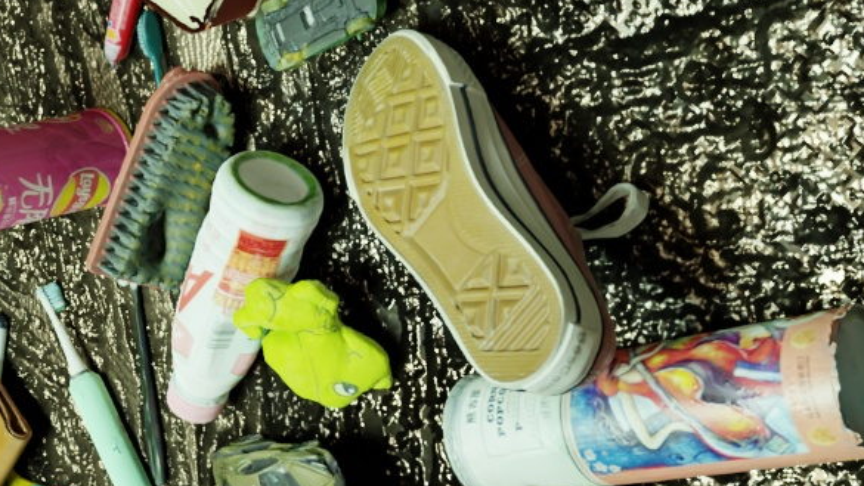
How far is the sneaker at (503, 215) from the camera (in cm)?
70.2
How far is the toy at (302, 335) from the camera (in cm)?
82.8
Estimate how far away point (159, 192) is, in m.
0.85
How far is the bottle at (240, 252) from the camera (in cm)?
87.4
